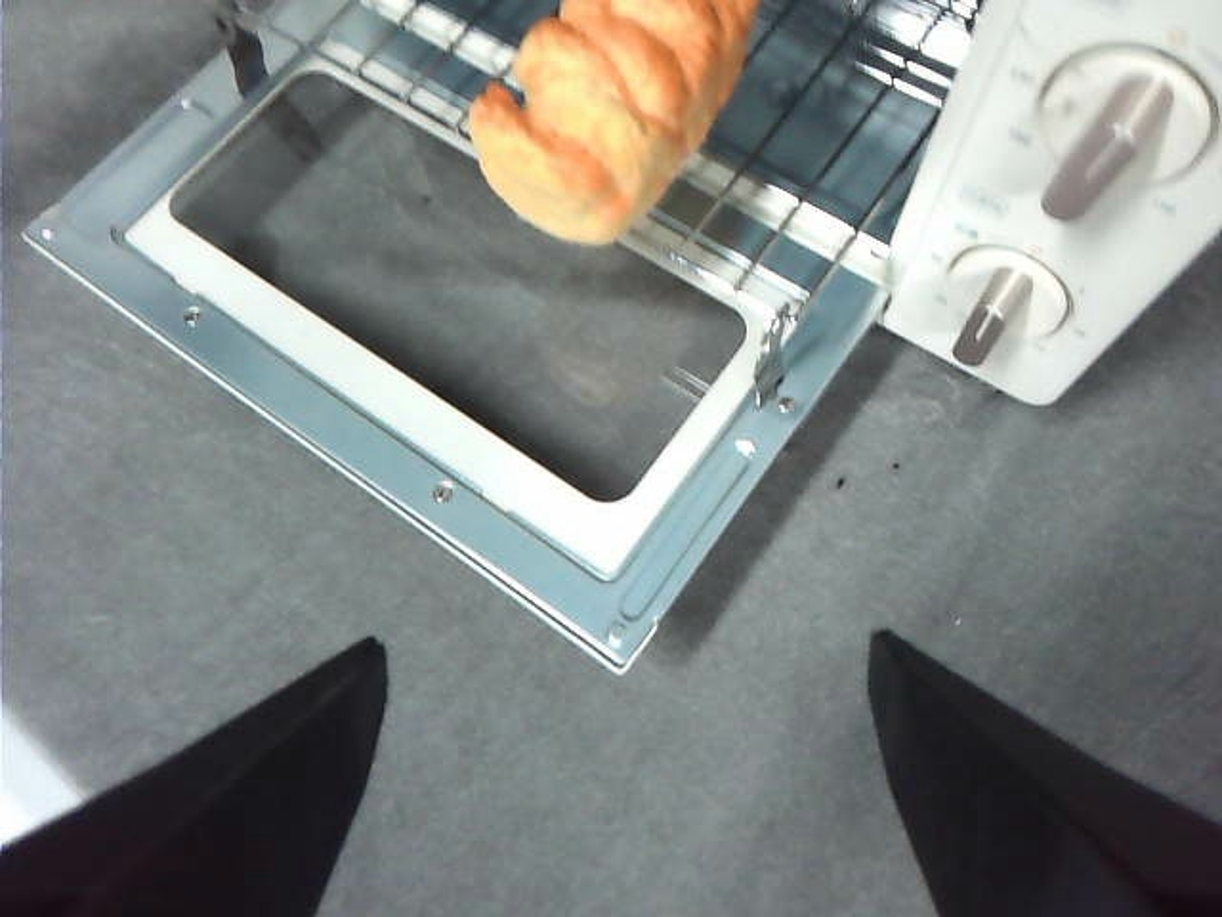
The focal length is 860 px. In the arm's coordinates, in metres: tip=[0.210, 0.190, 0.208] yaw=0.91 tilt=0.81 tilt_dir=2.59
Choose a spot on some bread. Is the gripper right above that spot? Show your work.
Bread: at (625, 81)
Going straight down, the gripper lands at: (685, 776)
Gap right in the image ≈ -0.009 m
Gap up in the image ≈ 0.174 m
Image right, in the arm's axes = (cos(yaw), sin(yaw)) = (cos(0.91), sin(0.91)) = (0.614, 0.790)
Image up, in the arm's axes = (-sin(yaw), cos(yaw)) = (-0.790, 0.614)
Move = gap right * image right + gap up * image up = -0.009 * (0.614, 0.790) + 0.174 * (-0.790, 0.614) = (-0.143, 0.100) m
Target = tip + move = (0.210, 0.190) + (-0.143, 0.100) = (0.067, 0.290) m
Length of the move = sqrt((-0.143)^2 + 0.100^2) = 0.174 m
Lined up (within 0.02 m)? 0.174 >= 0.02, so no
